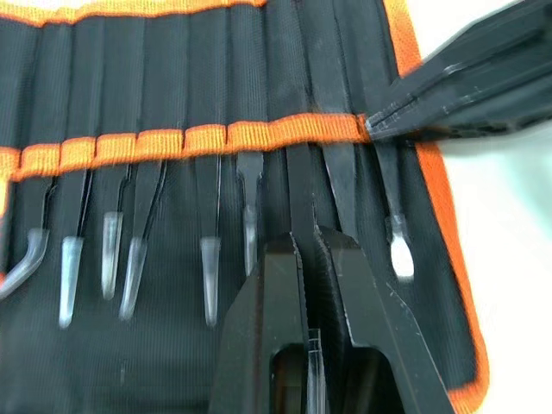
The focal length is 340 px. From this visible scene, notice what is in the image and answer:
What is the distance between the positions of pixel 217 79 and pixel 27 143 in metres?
0.072

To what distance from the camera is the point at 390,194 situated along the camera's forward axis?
0.105 meters

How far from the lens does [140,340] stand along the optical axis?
10.1 centimetres

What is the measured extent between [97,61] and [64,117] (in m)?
0.027

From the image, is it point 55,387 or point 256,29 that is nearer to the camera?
point 55,387

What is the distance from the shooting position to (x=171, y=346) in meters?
0.100

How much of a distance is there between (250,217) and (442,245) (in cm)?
6.0

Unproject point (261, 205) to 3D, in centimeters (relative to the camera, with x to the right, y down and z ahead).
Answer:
(-0.4, 0.0, 10.8)

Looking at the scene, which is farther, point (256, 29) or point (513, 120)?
point (256, 29)

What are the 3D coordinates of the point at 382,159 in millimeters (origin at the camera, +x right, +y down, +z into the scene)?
(34, -14, 107)

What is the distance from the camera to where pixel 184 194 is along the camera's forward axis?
4.36 inches

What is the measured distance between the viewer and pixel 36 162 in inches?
4.64

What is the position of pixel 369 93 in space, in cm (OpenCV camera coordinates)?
(3.3, -3.8, 11.7)

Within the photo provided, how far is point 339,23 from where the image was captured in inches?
5.04

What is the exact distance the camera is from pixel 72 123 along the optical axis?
121mm

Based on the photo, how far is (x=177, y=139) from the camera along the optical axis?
0.114m

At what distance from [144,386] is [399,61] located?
13.5 centimetres

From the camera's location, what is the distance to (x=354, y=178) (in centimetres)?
10.6

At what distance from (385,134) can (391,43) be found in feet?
0.145

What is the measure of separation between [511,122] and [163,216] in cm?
10.7
